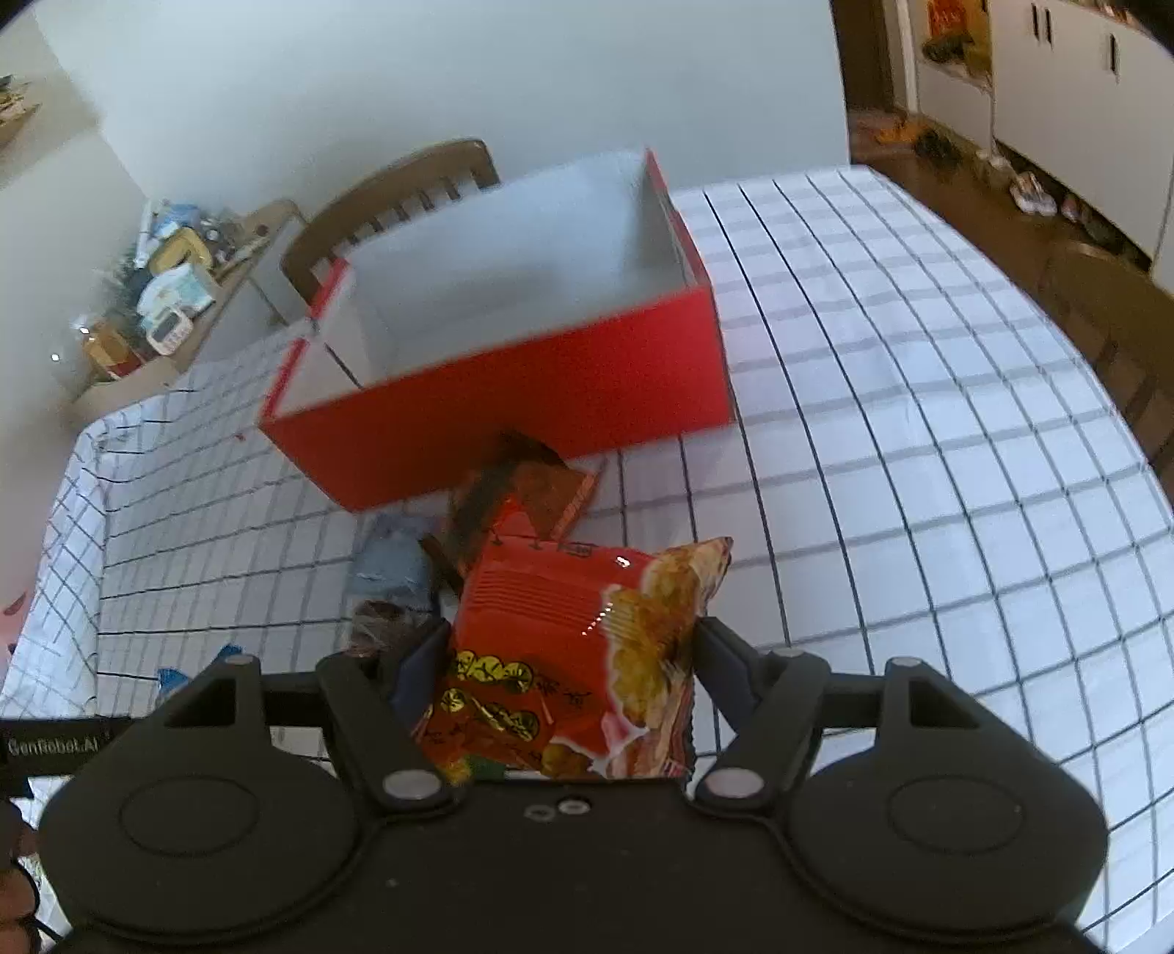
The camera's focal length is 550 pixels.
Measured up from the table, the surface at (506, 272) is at 3.1 cm.
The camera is 25.8 cm above the table.
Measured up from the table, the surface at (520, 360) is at 9.5 cm.
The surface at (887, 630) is 0.0 cm above the table.
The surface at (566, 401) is 5.7 cm above the table.
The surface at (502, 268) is 3.7 cm above the table.
